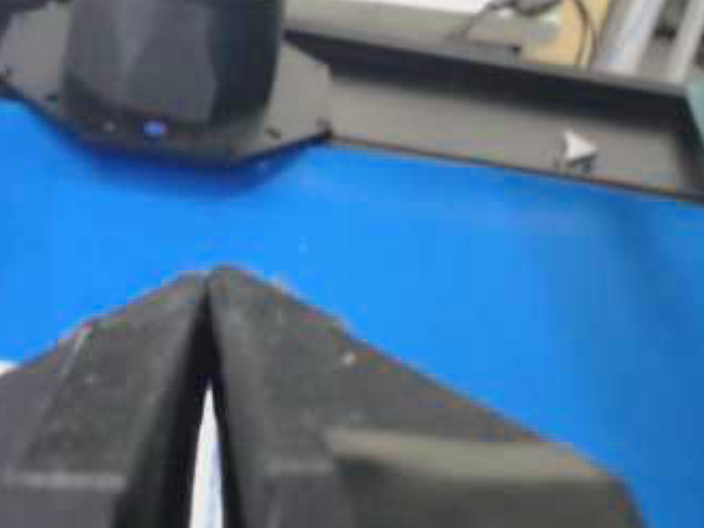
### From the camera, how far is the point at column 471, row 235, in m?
0.745 metres

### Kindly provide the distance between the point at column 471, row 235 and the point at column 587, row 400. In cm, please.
13.8 centimetres

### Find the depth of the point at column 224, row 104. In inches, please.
28.5 inches

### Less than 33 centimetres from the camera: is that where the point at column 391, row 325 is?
no

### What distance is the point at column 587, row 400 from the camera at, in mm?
638 millimetres

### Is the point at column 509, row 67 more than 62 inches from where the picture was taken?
no

